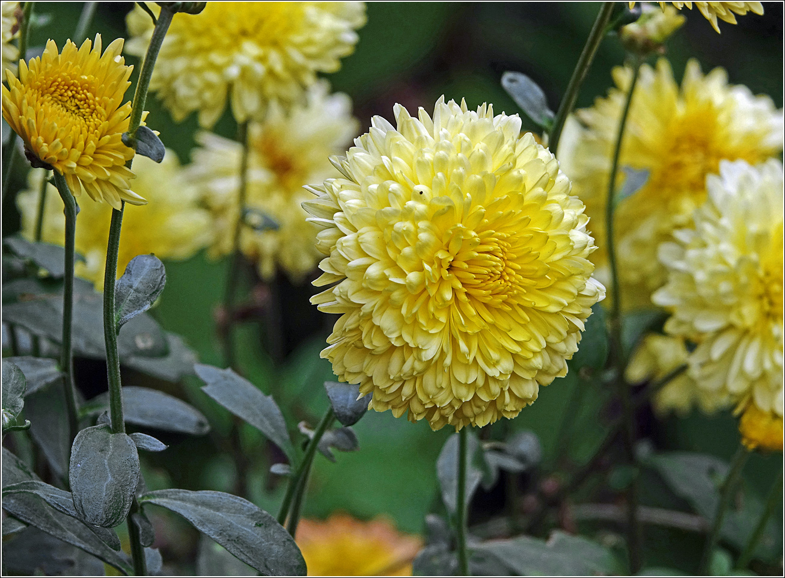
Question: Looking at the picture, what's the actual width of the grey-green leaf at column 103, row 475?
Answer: About 0.6 inches

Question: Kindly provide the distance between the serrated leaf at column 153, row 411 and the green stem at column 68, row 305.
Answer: About 2.1 inches

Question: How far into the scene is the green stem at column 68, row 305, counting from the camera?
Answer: About 10.9 inches

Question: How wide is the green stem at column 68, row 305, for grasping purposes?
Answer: About 0.1 inches

